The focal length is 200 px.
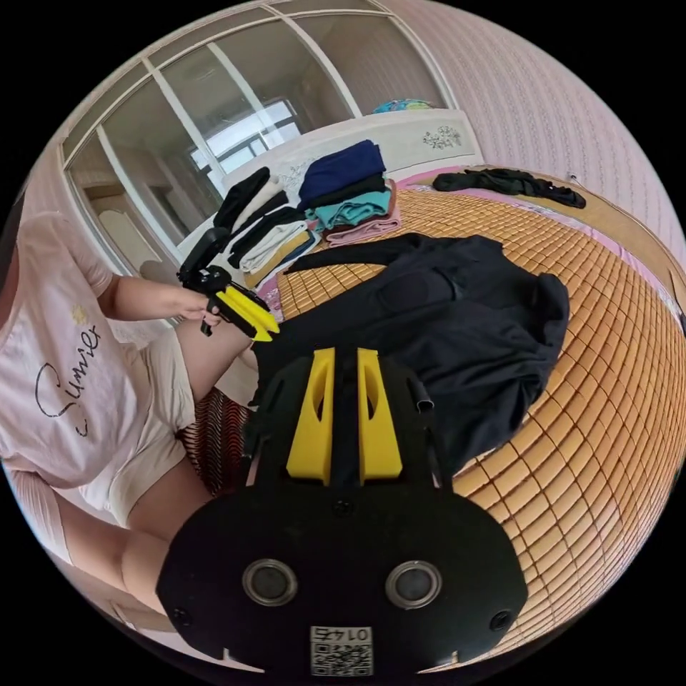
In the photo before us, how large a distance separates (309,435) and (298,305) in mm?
404

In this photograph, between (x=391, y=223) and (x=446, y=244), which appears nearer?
(x=446, y=244)

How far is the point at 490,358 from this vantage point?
0.179 metres

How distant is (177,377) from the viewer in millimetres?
353

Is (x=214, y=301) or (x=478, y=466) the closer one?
(x=478, y=466)

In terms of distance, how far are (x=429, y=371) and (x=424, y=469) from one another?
161 millimetres

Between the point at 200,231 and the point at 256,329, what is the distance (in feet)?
4.012

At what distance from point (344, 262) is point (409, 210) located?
378 mm

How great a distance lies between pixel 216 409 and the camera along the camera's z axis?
45.8cm

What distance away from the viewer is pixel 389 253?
15.83 inches

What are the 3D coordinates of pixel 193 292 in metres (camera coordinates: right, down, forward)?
(-0.242, -0.092, 0.260)

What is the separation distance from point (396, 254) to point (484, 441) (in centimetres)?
37.8

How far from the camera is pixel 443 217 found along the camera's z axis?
457 millimetres

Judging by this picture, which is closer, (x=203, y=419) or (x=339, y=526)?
(x=339, y=526)

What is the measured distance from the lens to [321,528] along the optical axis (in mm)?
39

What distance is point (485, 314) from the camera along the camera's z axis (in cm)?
21.0

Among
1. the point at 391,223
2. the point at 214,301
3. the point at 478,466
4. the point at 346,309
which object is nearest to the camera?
the point at 478,466

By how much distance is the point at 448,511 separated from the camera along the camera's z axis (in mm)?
40

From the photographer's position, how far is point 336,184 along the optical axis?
45.6 cm

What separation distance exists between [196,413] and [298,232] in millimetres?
615

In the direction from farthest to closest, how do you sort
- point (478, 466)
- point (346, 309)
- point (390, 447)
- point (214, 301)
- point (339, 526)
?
point (346, 309) → point (214, 301) → point (478, 466) → point (390, 447) → point (339, 526)

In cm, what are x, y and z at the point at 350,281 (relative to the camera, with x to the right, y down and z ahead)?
(1.3, -14.4, 41.0)

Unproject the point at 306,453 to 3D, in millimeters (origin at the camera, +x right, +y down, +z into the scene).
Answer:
(-13, 35, 63)
